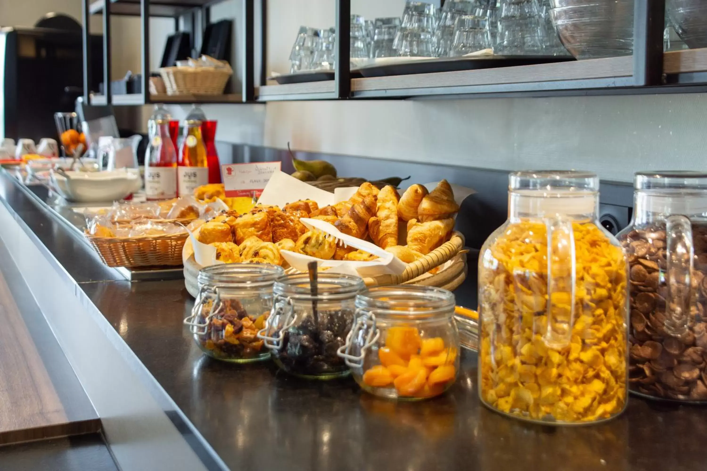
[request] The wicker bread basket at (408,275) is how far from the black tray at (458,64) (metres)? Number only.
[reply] 0.33
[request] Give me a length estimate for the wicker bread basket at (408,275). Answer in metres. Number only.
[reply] 0.44
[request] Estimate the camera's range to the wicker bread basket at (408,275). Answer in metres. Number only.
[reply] 1.79
